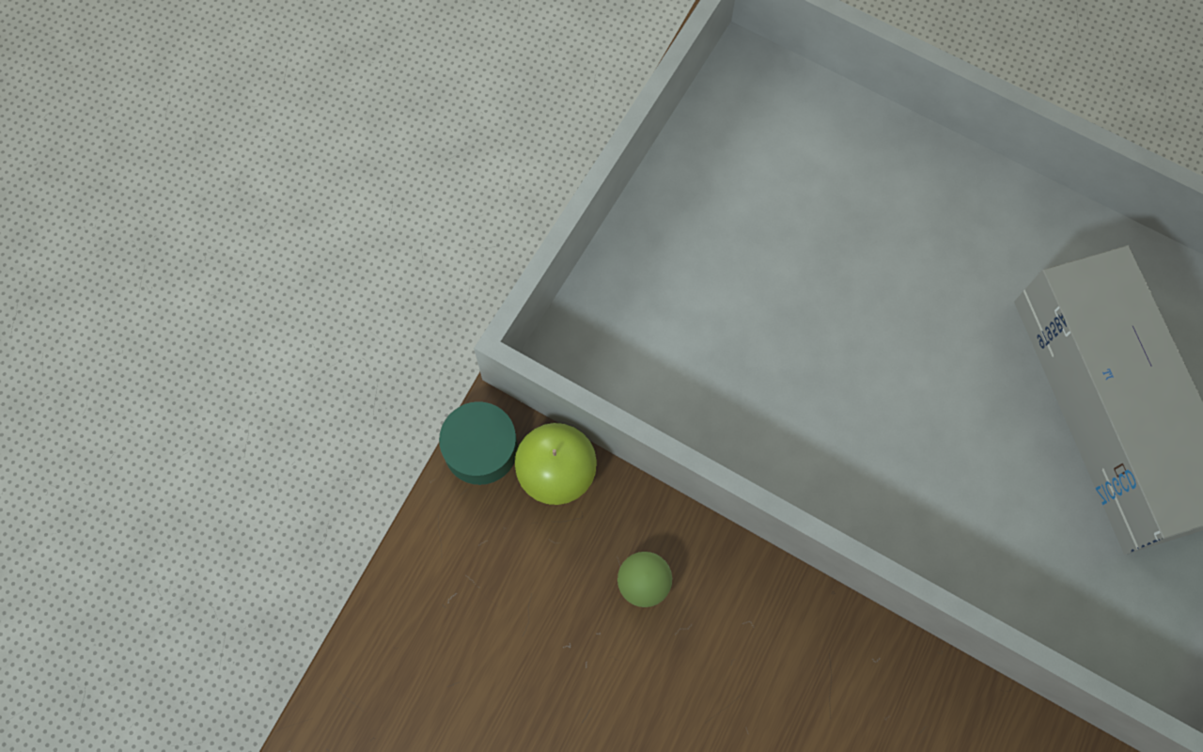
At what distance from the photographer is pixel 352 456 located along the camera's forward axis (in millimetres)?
1631

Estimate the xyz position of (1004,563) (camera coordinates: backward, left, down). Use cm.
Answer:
(-91.3, -30.2, 14.0)

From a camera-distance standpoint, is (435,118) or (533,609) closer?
(533,609)

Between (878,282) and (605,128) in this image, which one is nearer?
(878,282)

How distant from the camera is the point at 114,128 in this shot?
178.2 centimetres

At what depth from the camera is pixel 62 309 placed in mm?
1693

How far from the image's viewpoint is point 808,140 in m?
1.02

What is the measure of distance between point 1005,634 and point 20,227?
4.842 ft

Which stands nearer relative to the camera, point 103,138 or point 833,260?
point 833,260

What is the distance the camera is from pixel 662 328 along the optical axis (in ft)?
3.18

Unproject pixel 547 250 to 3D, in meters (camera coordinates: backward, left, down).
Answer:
(-0.911, 0.040, -0.094)

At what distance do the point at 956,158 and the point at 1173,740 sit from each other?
480mm

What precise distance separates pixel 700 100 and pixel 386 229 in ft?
2.63

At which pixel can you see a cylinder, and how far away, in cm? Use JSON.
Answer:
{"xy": [478, 443], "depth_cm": 91.1}

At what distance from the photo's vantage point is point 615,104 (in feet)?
5.91

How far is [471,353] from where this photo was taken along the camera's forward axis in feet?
5.50

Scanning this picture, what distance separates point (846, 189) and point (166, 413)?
3.403 feet

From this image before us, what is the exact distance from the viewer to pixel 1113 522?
917 millimetres
